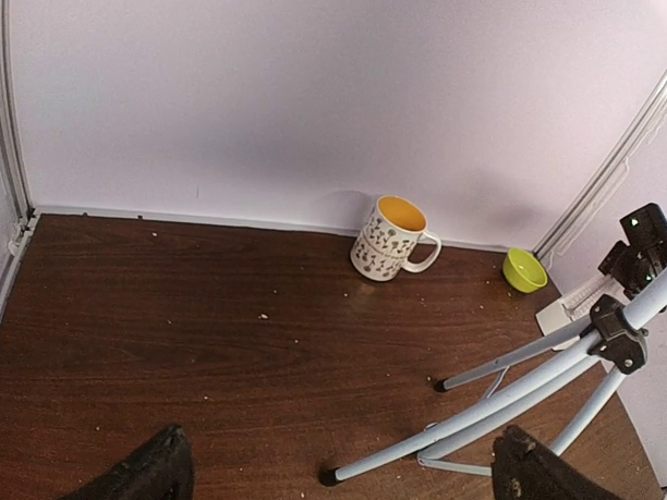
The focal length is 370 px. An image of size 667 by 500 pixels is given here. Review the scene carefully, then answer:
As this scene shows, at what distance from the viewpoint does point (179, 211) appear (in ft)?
1.887

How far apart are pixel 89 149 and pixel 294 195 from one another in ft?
1.127

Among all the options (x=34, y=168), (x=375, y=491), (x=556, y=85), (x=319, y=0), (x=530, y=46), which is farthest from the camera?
(x=556, y=85)

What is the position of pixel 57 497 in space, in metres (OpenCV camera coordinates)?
(-0.276, 0.240, 0.233)

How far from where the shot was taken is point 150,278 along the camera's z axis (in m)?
0.462

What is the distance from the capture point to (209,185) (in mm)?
560

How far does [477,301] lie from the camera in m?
0.664

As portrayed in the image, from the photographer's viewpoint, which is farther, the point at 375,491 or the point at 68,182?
the point at 68,182

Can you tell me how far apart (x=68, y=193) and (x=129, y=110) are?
184 mm

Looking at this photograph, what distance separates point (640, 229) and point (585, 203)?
1.483 ft

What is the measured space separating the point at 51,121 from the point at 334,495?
611mm

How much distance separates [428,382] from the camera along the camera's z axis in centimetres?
49.4

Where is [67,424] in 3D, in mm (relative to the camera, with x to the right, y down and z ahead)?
(-286, 183, 290)

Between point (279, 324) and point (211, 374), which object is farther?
point (279, 324)

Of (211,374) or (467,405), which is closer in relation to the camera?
(211,374)

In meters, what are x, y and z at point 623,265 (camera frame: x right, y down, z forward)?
(0.486, 0.021, 0.482)

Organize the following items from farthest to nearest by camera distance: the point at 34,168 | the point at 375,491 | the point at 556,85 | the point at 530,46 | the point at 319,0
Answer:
the point at 556,85, the point at 530,46, the point at 34,168, the point at 319,0, the point at 375,491

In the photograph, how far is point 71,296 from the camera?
39.4 cm

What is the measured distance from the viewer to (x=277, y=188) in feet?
1.964

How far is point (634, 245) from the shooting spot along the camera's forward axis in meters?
0.425

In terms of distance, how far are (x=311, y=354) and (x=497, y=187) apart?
527 mm

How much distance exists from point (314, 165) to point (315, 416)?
1.243 ft

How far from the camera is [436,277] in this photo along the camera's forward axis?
0.673m
